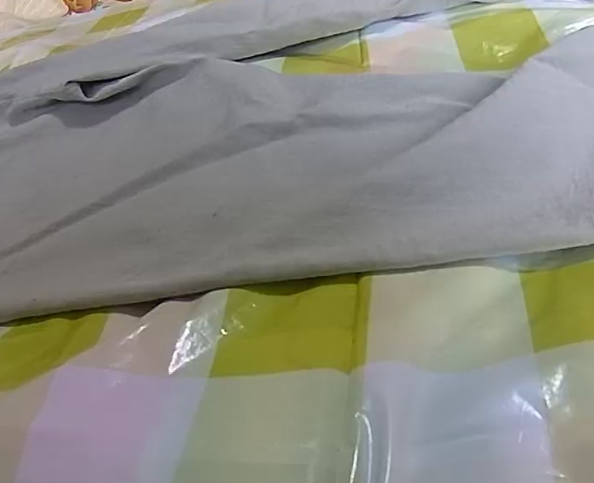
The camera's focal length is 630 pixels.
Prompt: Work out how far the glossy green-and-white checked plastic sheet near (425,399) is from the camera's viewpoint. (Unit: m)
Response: 0.177 m

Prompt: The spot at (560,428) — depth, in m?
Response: 0.155 m

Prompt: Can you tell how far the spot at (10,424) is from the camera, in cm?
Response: 19.3 cm

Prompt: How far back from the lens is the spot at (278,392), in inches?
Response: 7.6 in

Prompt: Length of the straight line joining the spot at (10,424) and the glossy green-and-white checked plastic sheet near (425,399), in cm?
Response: 13.6 cm

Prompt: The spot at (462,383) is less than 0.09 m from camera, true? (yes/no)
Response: No

